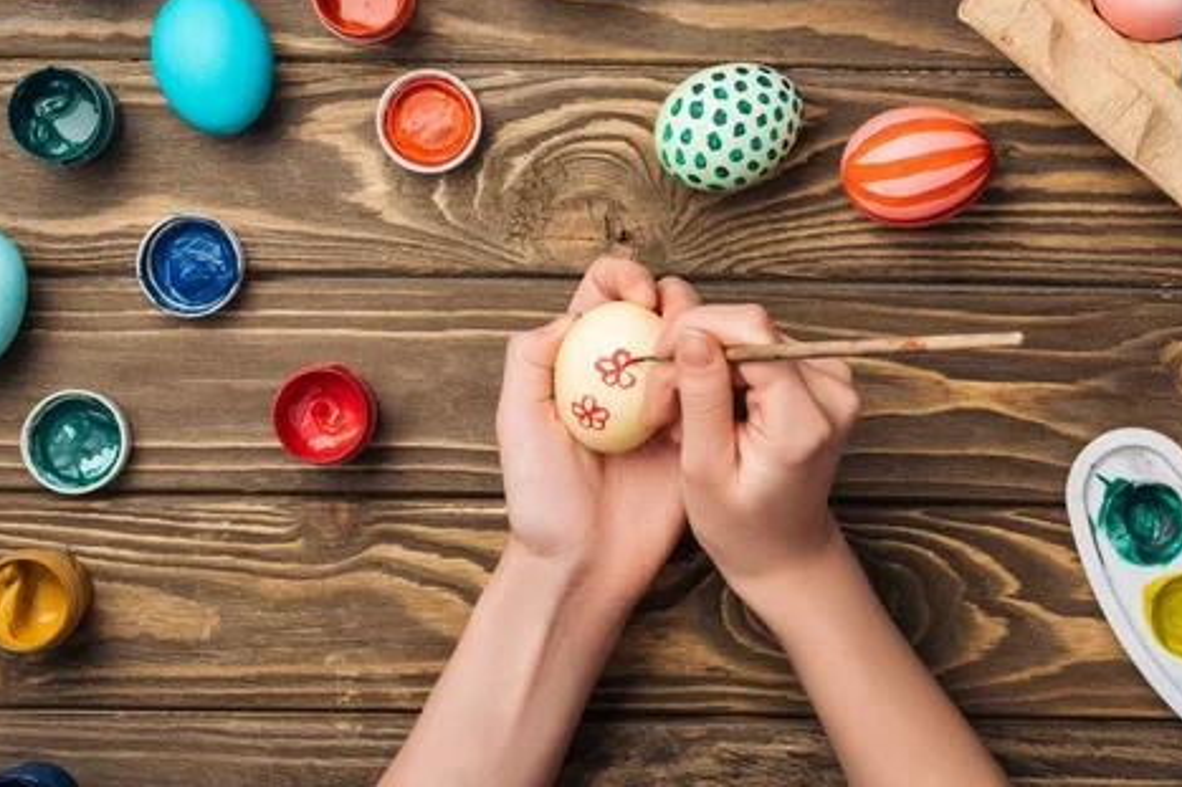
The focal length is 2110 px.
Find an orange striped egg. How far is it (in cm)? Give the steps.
Pixel: (917, 165)
Edges: (844, 175), (993, 155)
Apparent span = sqrt((993 - 844)^2 + (175 - 155)^2) = 150 px
Actual span ≈ 5.7 cm
Distance = focal length * actual span / apparent span = 2110 * 5.7 / 150 = 80.2 cm
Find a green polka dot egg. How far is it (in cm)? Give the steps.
Pixel: (727, 127)
Edges: (659, 160), (798, 92)
Apparent span = sqrt((798 - 659)^2 + (160 - 92)^2) = 155 px
Actual span ≈ 5.9 cm
Distance = focal length * actual span / apparent span = 2110 * 5.9 / 155 = 80.3 cm
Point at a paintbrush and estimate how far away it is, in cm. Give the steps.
Pixel: (861, 347)
Edges: (634, 363), (1018, 337)
Apparent span = sqrt((1018 - 634)^2 + (363 - 337)^2) = 385 px
Actual span ≈ 12.6 cm
Distance = focal length * actual span / apparent span = 2110 * 12.6 / 385 = 69.1 cm
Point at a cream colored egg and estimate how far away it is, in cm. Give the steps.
Pixel: (606, 375)
Edges: (598, 451), (616, 302)
Apparent span = sqrt((616 - 598)^2 + (451 - 302)^2) = 150 px
Actual span ≈ 5.3 cm
Distance = focal length * actual span / apparent span = 2110 * 5.3 / 150 = 74.6 cm
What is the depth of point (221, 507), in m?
0.841
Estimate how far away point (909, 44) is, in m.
0.844
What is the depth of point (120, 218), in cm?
84.4
